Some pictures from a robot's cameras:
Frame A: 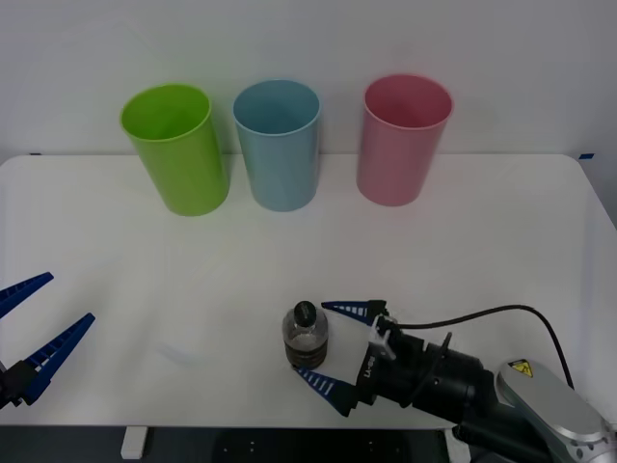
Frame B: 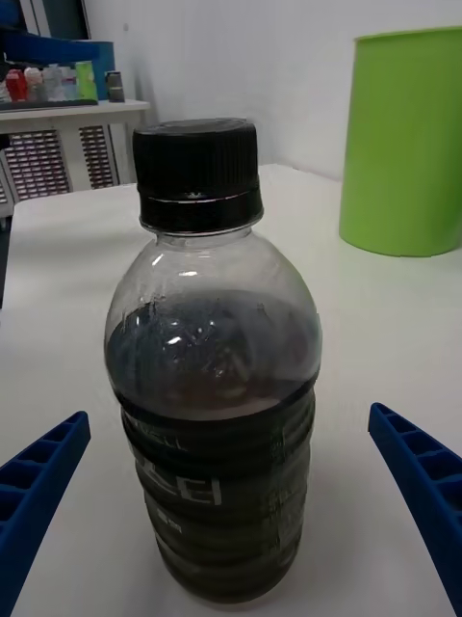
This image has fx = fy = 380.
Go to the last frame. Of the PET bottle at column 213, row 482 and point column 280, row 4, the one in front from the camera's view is the PET bottle at column 213, row 482.
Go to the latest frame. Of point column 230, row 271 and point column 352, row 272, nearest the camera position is point column 230, row 271.
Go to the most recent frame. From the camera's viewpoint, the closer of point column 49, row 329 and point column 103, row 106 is point column 49, row 329.
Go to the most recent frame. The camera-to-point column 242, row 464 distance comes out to 0.107 m.
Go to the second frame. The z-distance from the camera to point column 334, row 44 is 0.673 m.
